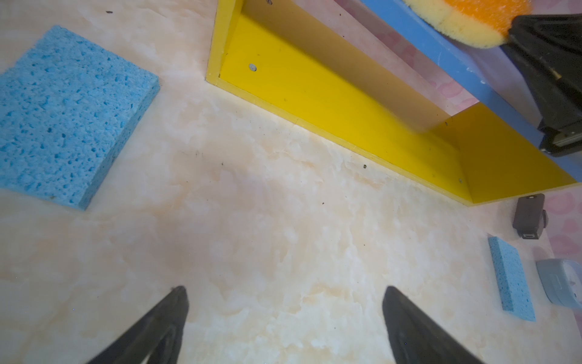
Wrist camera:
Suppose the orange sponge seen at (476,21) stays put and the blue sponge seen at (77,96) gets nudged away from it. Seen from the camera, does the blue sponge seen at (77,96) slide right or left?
Left
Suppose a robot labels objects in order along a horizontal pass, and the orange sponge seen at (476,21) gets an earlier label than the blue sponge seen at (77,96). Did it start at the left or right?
Right
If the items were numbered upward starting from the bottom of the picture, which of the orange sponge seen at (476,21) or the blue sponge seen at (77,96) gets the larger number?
The orange sponge
